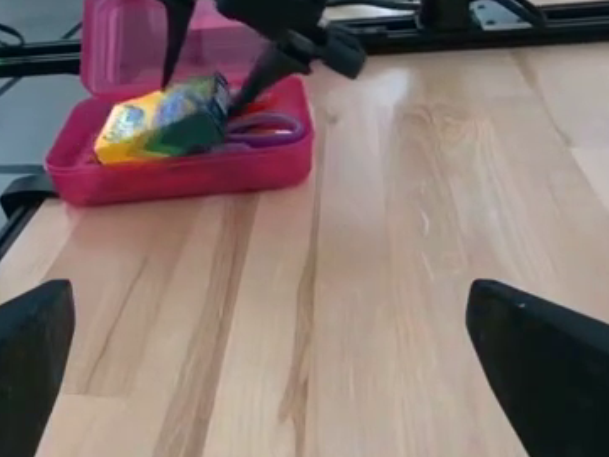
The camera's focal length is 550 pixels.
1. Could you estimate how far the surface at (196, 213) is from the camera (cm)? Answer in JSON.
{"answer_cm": 41}
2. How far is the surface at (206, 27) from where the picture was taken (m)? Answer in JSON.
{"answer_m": 0.55}
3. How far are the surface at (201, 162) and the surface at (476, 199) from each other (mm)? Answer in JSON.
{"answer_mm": 200}
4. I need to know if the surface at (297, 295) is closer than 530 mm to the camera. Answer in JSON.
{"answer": true}
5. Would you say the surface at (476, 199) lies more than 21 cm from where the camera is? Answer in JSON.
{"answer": true}
